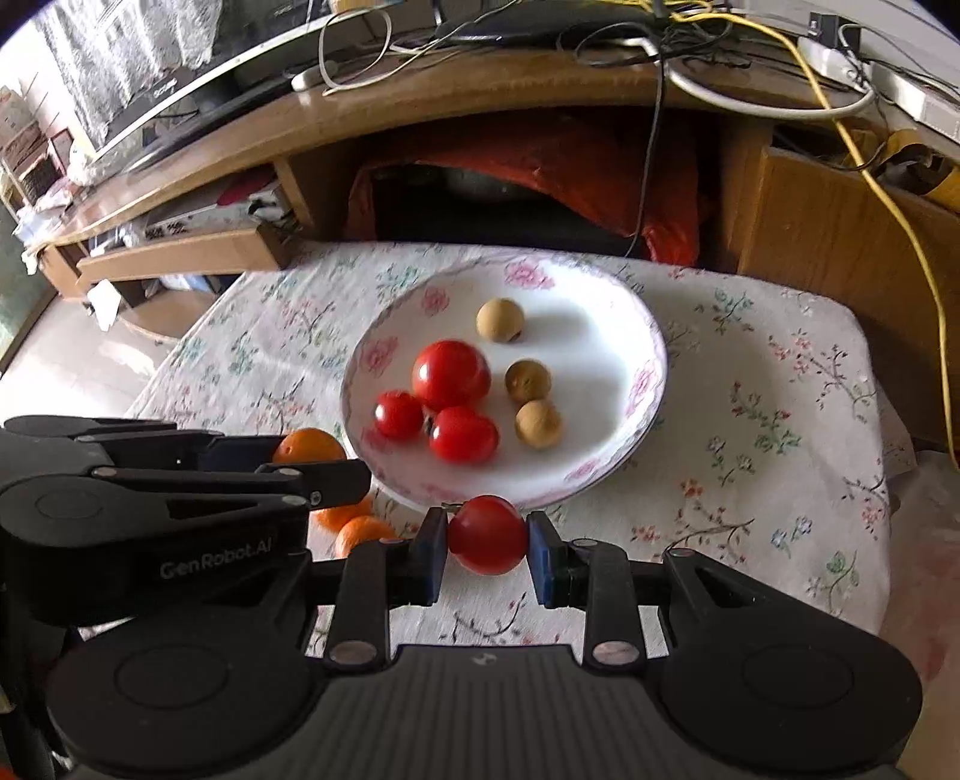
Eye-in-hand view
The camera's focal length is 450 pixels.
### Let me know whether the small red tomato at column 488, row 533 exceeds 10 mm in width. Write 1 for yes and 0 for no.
1

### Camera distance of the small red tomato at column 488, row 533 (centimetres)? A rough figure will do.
Its depth is about 13 cm.

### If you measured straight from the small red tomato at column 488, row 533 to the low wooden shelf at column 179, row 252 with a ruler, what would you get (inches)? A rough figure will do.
Roughly 21 in in a straight line.

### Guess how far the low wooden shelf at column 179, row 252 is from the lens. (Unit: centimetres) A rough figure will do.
Around 43 cm.

